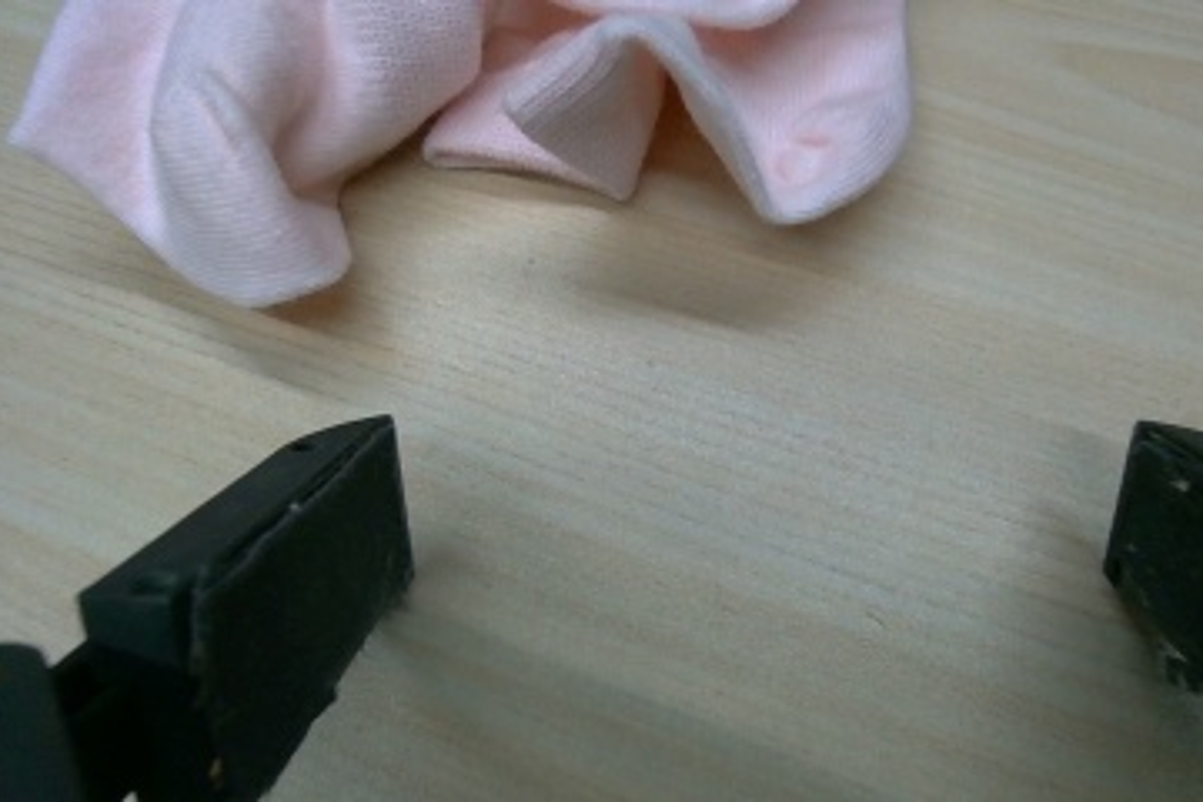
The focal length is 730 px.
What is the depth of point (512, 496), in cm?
10.4
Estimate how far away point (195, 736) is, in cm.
5.4
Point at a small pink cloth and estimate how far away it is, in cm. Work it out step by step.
Position in the image: (212, 108)
Edges: (38, 153), (893, 153)
Size in pixels = 893 - 38 = 855 px
True size: about 13.2 cm
Distance = focal length * true size / size in pixels = 730 * 13.2 / 855 = 11.3 cm
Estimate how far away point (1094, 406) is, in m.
0.109
